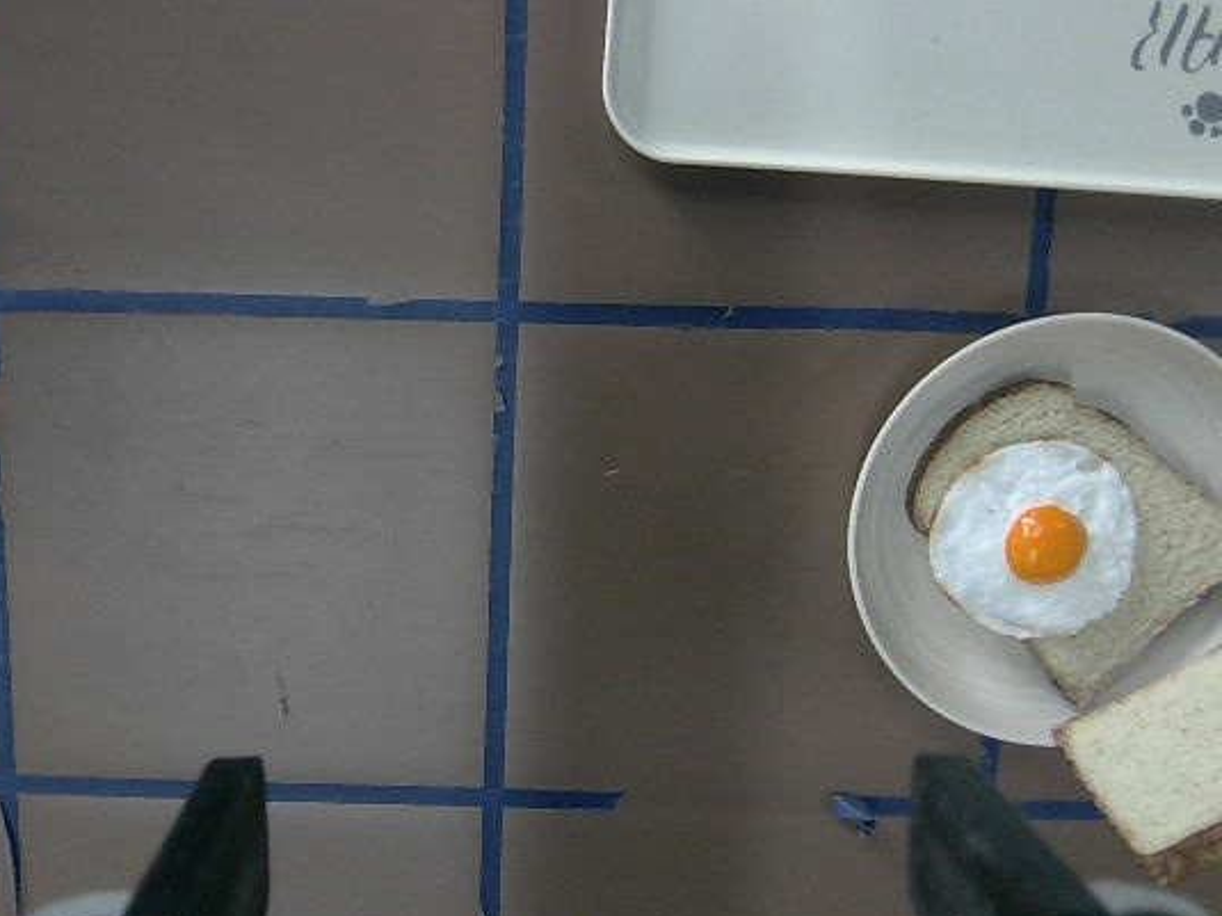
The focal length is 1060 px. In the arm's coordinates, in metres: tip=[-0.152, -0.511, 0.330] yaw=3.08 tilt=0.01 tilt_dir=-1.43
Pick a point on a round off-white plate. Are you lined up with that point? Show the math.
Round off-white plate: at (1127, 366)
Going straight down, the gripper lands at: (531, 454)
Error right in the picture ≈ 0.267 m
Error up in the picture ≈ 0.036 m
Picture right, in the arm's axes = (cos(yaw), sin(yaw)) = (cos(3.08), sin(3.08)) = (-0.998, 0.062)
Picture up, in the arm's axes = (-sin(yaw), cos(yaw)) = (-0.062, -0.998)
Move = error right × picture right + error up × picture up = 0.267 × (-0.998, 0.062) + 0.036 × (-0.062, -0.998) = (-0.269, -0.019) m
New position = tip + move = (-0.152, -0.511) + (-0.269, -0.019) = (-0.421, -0.530) m
Length of the move = √((-0.269)² + (-0.019)²) = 0.270 m
Lined up (within 0.02 m)? 0.270 ≥ 0.02, so no
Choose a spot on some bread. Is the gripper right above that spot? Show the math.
Bread: at (1179, 558)
Going straight down, the gripper lands at: (531, 454)
Error right in the picture ≈ 0.291 m
Error up in the picture ≈ -0.052 m
Picture right, in the arm's axes = (cos(yaw), sin(yaw)) = (cos(3.08), sin(3.08)) = (-0.998, 0.062)
Picture up, in the arm's axes = (-sin(yaw), cos(yaw)) = (-0.062, -0.998)
Move = error right × picture right + error up × picture up = 0.291 × (-0.998, 0.062) + (-0.052) × (-0.062, -0.998) = (-0.287, 0.070) m
New position = tip + move = (-0.152, -0.511) + (-0.287, 0.070) = (-0.439, -0.441) m
Length of the move = √((-0.287)² + 0.070²) = 0.295 m
Lined up (within 0.02 m)? 0.295 ≥ 0.02, so no
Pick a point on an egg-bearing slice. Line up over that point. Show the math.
Egg-bearing slice: at (1035, 531)
Going straight down, the gripper lands at: (531, 454)
Error right in the picture ≈ 0.220 m
Error up in the picture ≈ -0.035 m
Picture right, in the arm's axes = (cos(yaw), sin(yaw)) = (cos(3.08), sin(3.08)) = (-0.998, 0.062)
Picture up, in the arm's axes = (-sin(yaw), cos(yaw)) = (-0.062, -0.998)
Move = error right × picture right + error up × picture up = 0.220 × (-0.998, 0.062) + (-0.035) × (-0.062, -0.998) = (-0.217, 0.049) m
New position = tip + move = (-0.152, -0.511) + (-0.217, 0.049) = (-0.369, -0.462) m
Length of the move = √((-0.217)² + 0.049²) = 0.222 m
Lined up before the move (within 0.02 m)? 0.222 ≥ 0.02, so no
